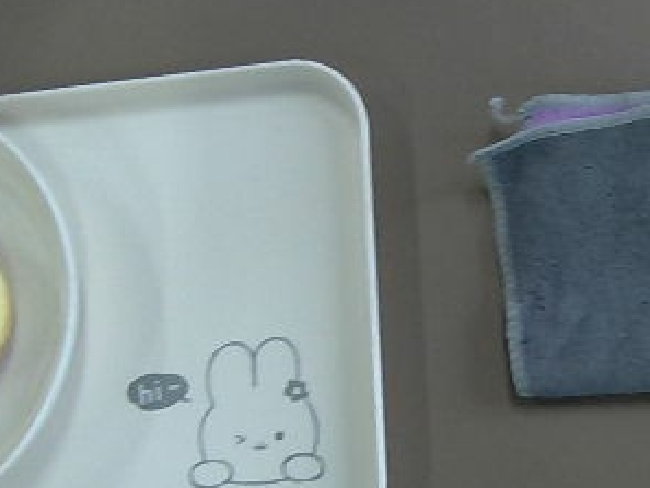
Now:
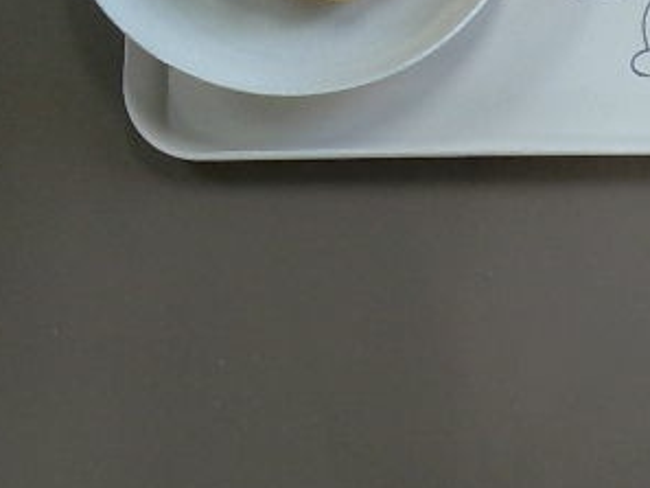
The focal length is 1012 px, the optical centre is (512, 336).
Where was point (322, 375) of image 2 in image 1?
out of view
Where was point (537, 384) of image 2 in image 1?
out of view
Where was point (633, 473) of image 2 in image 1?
out of view
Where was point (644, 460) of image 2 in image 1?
out of view
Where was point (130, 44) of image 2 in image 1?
out of view
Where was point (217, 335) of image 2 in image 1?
out of view
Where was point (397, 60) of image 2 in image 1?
out of view
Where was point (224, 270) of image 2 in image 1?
out of view
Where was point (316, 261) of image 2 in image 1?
out of view
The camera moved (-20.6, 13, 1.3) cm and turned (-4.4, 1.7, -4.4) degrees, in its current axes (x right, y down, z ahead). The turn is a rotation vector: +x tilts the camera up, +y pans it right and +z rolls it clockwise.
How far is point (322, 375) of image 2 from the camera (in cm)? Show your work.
Same point in image 1: out of view, so can't triangulate
Estimated depth ≈ 42.8 cm
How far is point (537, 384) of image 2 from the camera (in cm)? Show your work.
Same point in image 1: out of view, so can't triangulate
Estimated depth ≈ 41.8 cm
